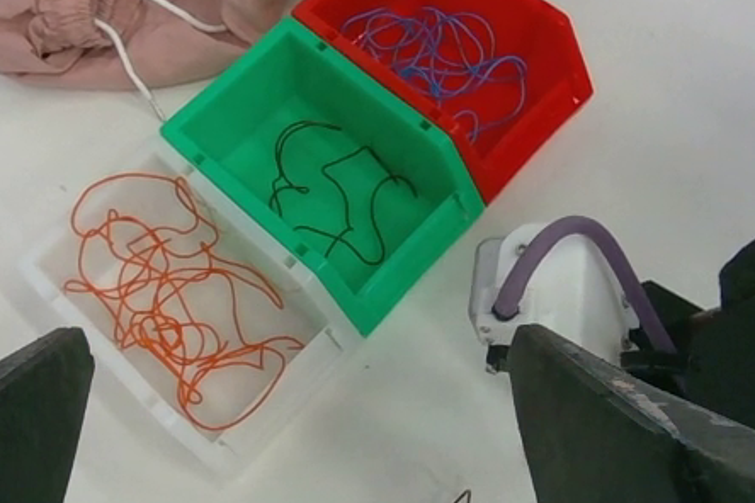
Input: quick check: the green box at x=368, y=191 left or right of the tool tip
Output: Right
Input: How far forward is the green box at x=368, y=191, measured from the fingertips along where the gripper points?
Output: ~28.4 cm
